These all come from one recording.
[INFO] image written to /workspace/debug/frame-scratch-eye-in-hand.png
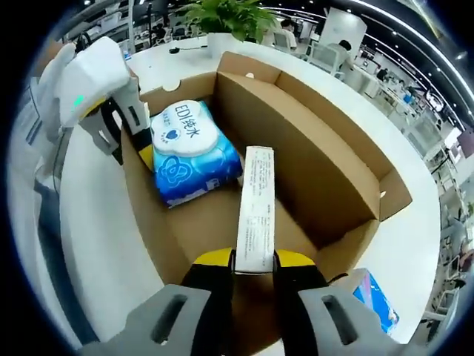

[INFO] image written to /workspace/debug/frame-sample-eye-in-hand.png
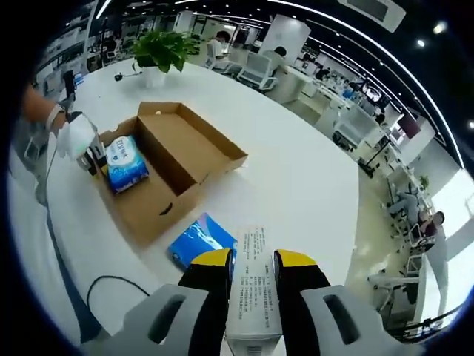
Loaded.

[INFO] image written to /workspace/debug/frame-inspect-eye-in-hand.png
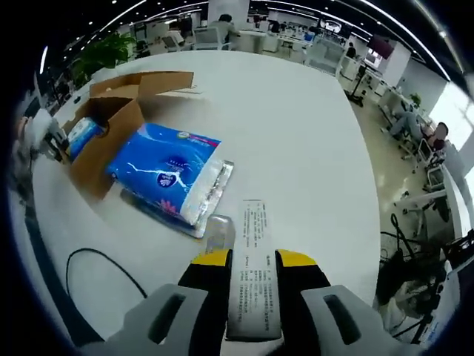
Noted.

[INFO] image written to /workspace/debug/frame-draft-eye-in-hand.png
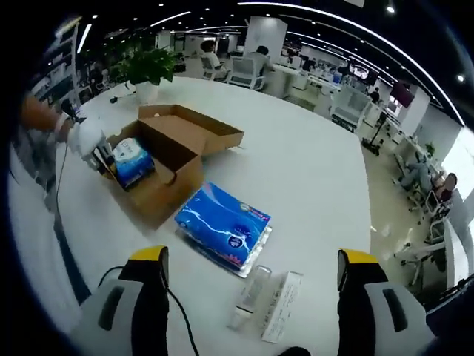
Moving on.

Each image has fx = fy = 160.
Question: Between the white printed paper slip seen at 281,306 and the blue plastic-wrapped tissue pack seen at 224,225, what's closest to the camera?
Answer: white printed paper slip

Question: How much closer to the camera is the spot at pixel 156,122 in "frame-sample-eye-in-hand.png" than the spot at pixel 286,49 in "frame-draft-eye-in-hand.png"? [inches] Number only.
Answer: 139.9

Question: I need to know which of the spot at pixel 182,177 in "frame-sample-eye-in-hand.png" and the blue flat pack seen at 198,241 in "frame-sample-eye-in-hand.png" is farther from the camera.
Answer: spot at pixel 182,177 in "frame-sample-eye-in-hand.png"

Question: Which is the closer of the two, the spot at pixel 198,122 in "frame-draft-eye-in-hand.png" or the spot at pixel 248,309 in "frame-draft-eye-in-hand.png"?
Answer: spot at pixel 248,309 in "frame-draft-eye-in-hand.png"

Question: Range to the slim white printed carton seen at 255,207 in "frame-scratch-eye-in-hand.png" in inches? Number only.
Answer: 4.8

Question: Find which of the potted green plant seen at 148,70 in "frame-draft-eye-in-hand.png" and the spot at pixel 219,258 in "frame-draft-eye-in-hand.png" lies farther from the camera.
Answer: potted green plant seen at 148,70 in "frame-draft-eye-in-hand.png"

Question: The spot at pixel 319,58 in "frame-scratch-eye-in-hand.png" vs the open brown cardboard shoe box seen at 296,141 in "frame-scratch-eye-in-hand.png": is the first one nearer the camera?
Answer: No.

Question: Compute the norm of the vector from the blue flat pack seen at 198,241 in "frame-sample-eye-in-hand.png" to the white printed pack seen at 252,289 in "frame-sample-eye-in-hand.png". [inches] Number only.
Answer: 7.3

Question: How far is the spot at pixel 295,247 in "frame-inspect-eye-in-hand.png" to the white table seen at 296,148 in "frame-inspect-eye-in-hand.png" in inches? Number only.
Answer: 6.7

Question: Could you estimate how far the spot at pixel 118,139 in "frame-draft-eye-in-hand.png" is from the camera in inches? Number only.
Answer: 12.8

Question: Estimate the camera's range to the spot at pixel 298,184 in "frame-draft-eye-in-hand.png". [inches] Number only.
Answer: 15.8

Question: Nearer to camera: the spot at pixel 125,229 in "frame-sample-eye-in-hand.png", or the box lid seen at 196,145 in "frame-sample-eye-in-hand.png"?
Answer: spot at pixel 125,229 in "frame-sample-eye-in-hand.png"

